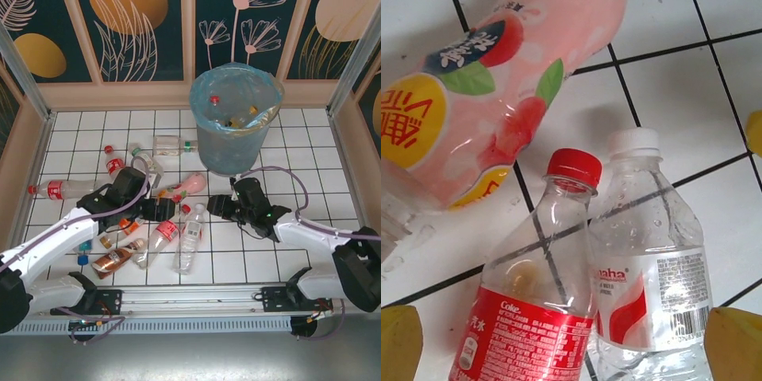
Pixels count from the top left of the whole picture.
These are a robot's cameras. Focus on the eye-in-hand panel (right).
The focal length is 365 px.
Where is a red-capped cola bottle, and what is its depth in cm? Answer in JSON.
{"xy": [533, 319], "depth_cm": 15.8}
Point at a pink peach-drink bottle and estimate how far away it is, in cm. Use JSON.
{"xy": [496, 89], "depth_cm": 16.0}
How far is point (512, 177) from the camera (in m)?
0.226
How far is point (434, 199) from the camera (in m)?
0.160
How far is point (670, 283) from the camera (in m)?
0.186
